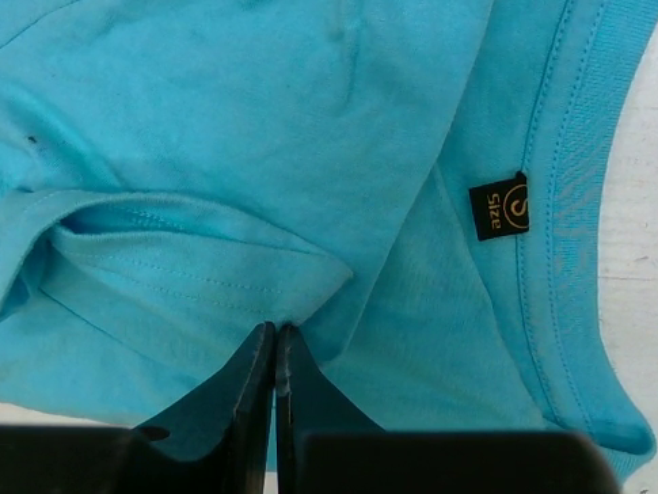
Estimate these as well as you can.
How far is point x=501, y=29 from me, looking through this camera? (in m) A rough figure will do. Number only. 0.15
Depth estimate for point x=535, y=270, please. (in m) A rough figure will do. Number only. 0.17
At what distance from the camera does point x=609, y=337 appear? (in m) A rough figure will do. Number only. 0.17
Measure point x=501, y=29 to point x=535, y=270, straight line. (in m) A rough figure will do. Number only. 0.07
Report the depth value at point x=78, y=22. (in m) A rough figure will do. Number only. 0.17
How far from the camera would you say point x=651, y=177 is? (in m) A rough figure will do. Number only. 0.16
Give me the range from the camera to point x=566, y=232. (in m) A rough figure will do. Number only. 0.16
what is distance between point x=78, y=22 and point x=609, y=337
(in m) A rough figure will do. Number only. 0.20
